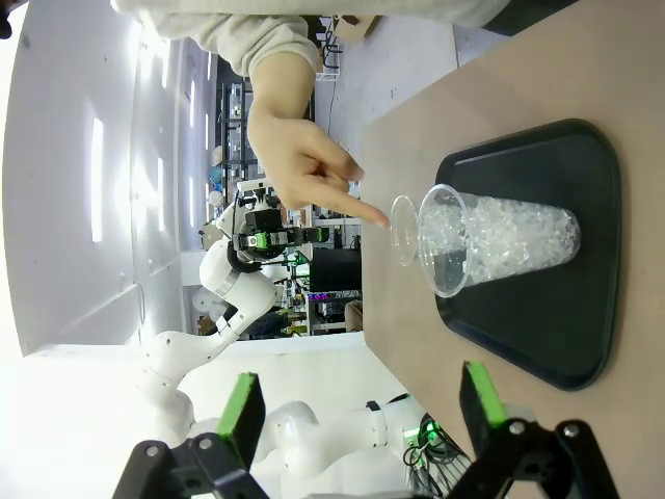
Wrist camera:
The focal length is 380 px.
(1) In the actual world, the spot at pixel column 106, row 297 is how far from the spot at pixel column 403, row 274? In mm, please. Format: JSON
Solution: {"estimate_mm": 3347}
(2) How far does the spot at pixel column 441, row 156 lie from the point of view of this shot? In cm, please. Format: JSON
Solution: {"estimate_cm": 67.5}
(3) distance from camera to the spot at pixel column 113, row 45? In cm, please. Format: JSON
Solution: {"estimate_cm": 295.1}
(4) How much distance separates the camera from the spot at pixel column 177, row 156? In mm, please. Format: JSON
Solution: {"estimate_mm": 4798}
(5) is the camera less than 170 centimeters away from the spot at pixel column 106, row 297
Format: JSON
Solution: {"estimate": false}
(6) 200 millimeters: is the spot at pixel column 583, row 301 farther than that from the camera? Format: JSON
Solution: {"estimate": true}
